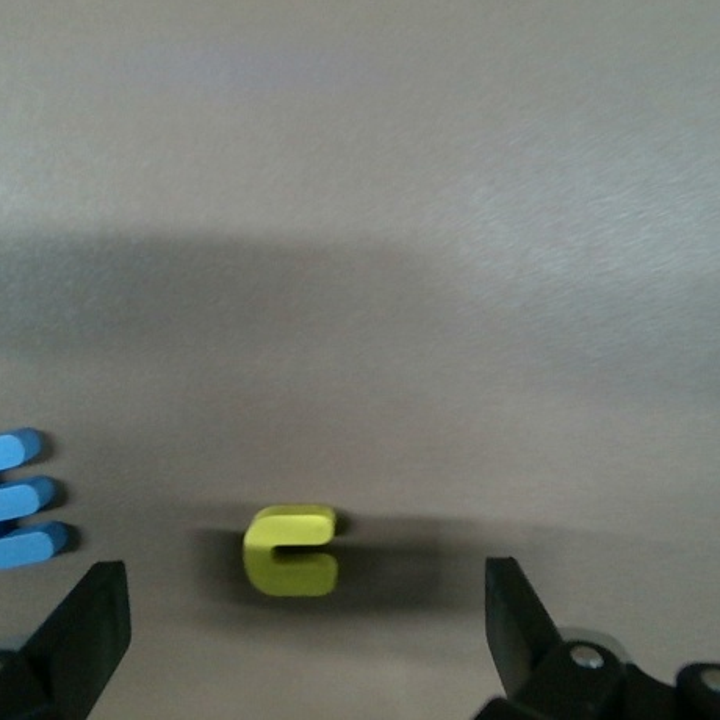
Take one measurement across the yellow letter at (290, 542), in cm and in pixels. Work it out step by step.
True size: about 2.4 cm
Opposite edges: (290, 506), (290, 595)
Size in pixels = 595 - 506 = 89 px
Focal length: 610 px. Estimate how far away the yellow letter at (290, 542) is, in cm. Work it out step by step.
Depth = focal length * true size / size in pixels = 610 * 2.4 / 89 = 16.4 cm
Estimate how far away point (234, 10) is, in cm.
15.2
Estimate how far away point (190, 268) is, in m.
0.160
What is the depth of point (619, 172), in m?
0.154
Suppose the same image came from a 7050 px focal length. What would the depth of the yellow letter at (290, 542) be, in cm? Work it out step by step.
Depth = focal length * true size / size in pixels = 7050 * 2.4 / 89 = 190.1 cm
